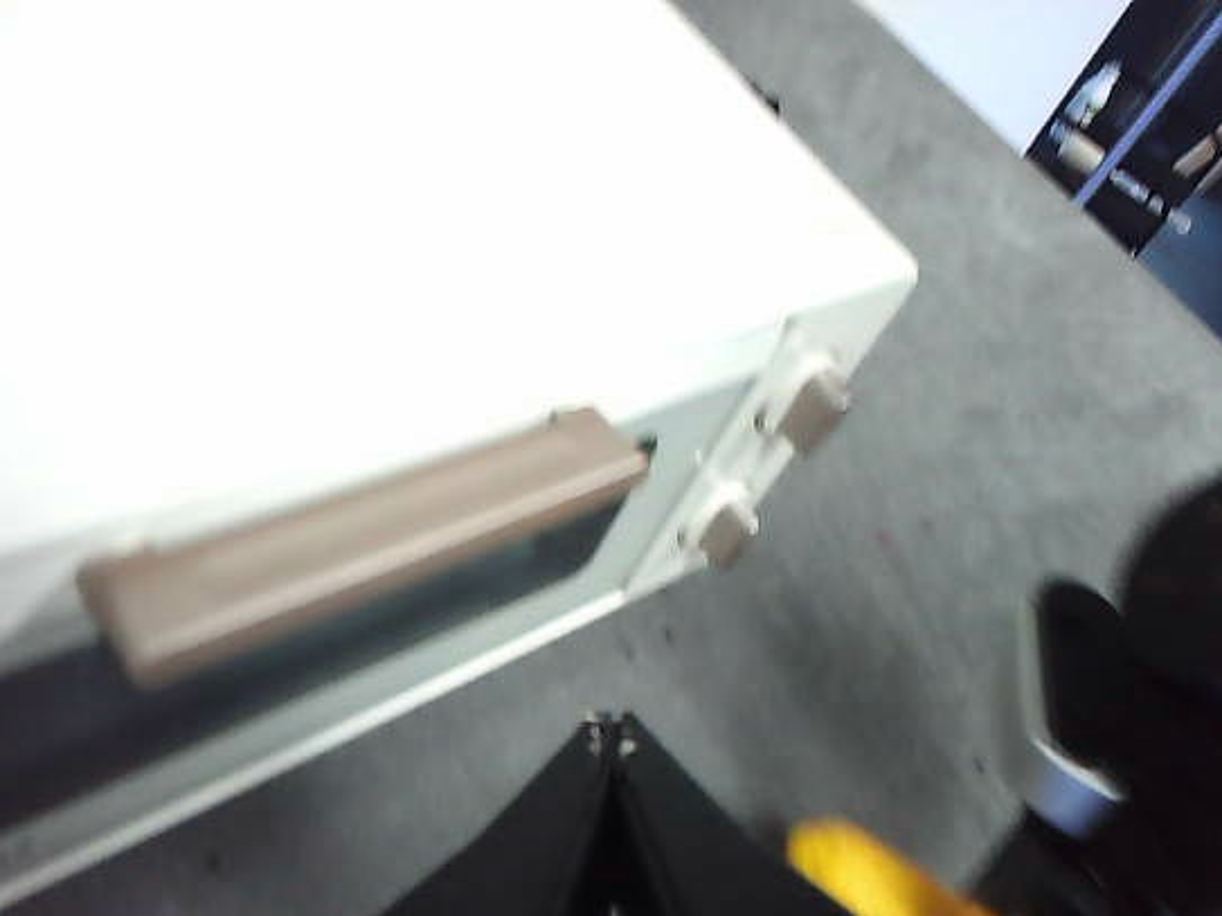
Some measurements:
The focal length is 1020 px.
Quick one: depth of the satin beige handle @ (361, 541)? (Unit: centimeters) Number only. 22.4
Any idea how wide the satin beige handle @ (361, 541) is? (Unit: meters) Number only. 0.026
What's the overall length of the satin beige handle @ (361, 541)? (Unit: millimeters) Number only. 134
